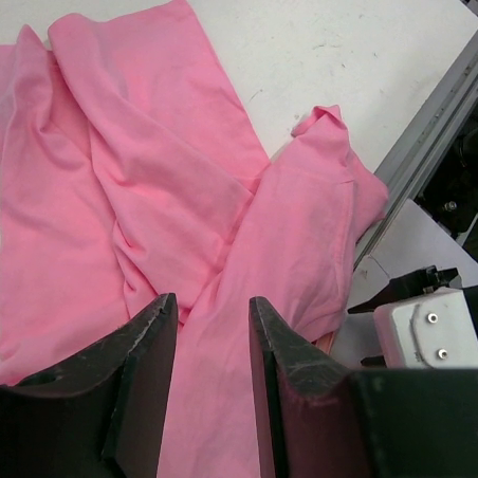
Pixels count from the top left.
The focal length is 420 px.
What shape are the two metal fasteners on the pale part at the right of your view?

They are round.

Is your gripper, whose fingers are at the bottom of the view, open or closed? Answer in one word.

Open

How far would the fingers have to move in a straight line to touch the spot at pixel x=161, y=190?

251 mm

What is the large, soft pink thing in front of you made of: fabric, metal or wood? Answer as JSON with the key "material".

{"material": "fabric"}

